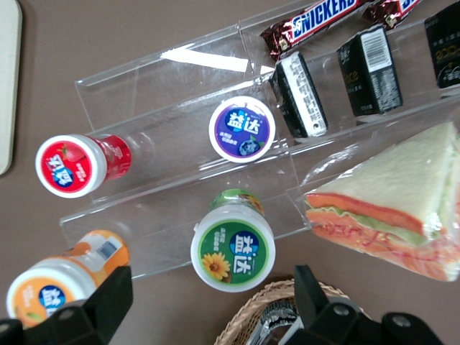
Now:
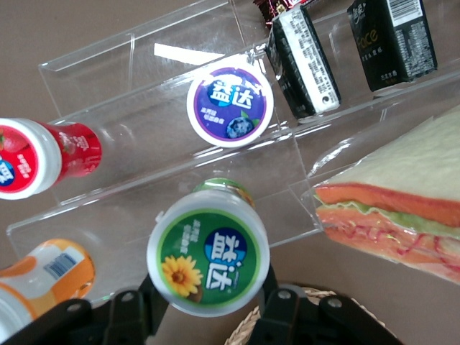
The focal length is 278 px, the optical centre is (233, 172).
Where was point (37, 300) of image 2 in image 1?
[97, 273]
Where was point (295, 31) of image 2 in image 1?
[293, 73]
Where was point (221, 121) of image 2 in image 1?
[235, 143]
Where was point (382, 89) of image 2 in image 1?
[362, 116]
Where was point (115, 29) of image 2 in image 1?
[140, 52]
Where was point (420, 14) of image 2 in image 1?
[390, 64]
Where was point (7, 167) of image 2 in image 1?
[68, 172]
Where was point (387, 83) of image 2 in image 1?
[365, 112]
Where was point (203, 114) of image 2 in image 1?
[221, 137]
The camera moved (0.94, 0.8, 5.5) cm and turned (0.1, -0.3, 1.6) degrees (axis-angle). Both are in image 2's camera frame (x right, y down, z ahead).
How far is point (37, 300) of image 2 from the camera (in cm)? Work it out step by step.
Match in image 1: (97, 273)
Lens distortion: small
Corrected for the turn = (97, 273) rotated by (-0.1, 0.3, -1.6) degrees = (102, 277)
Shift in x = 102 - 37 = 65 px
Pixels from centre = 102 - 233 = -131 px
Depth = (focal length * move right - pixels from centre * move ahead) / shift = (278 * 0.94 - (-131) * 5.5) / 65 = (261.32 - (-720.5)) / 65 = 981.82 / 65 = 15.1 cm
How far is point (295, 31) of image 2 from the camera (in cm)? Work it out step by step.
Match in image 1: (293, 73)
Lens distortion: small
Corrected for the turn = (293, 73) rotated by (-0.1, 0.3, -1.6) degrees = (292, 72)
Shift in y = 72 - 31 = 41 px
Pixels from centre = 72 - 172 = -100 px
Depth = (focal length * move down - pixels from centre * move ahead) / shift = (278 * 0.8 - (-100) * 5.5) / 41 = (222.4 - (-550)) / 41 = 772.4 / 41 = 18.8 cm
